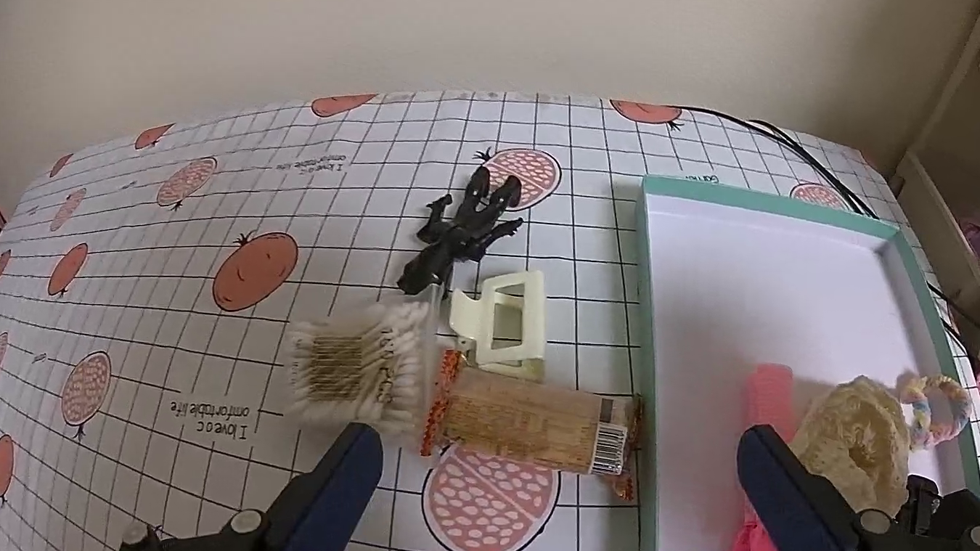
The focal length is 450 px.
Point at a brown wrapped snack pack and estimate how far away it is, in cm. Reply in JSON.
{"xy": [534, 433], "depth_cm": 18.4}
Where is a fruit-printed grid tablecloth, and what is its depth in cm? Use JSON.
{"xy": [197, 357], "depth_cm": 21.2}
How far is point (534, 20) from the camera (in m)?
0.357
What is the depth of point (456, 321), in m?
0.209
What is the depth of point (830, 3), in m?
0.300
